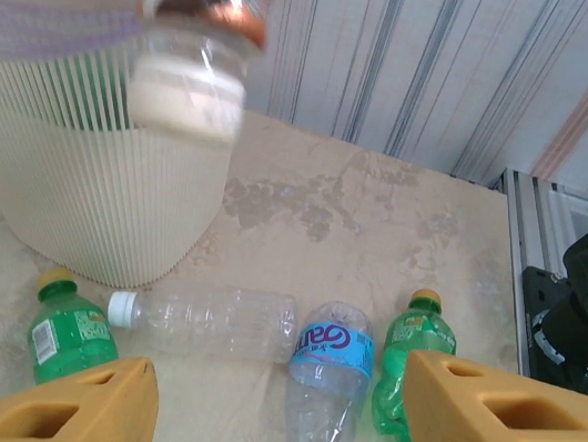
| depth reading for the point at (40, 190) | 13 inches |
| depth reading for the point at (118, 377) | 3 inches |
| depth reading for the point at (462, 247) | 22 inches |
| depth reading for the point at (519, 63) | 23 inches |
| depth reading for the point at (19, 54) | 9 inches |
